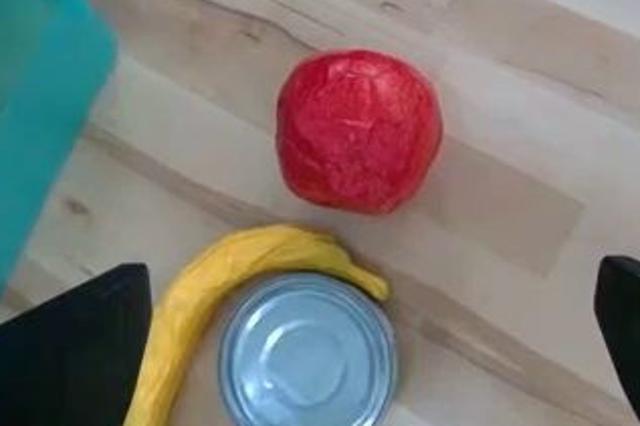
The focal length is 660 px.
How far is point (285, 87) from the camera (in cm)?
29.9
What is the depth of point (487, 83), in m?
0.344
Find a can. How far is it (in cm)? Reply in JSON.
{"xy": [307, 368], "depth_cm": 31.0}
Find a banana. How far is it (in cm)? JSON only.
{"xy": [190, 332], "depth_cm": 32.7}
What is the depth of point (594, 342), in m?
0.310
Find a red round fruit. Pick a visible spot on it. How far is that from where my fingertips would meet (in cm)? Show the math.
Where the fingertips would meet: at (389, 302), depth ≈ 10.9 cm
Red round fruit: at (360, 130), depth ≈ 27.7 cm
Ahead = object depth - fingertip depth = 27.7 - 10.9 = 16.8 cm
Right of the fingertips ≈ 0.4 cm
Down from the fingertips ≈ -4.4 cm
Distance = √(ahead² + right² + down²) = √(16.8² + 0.4² + (-4.4)²) = 17.4 cm
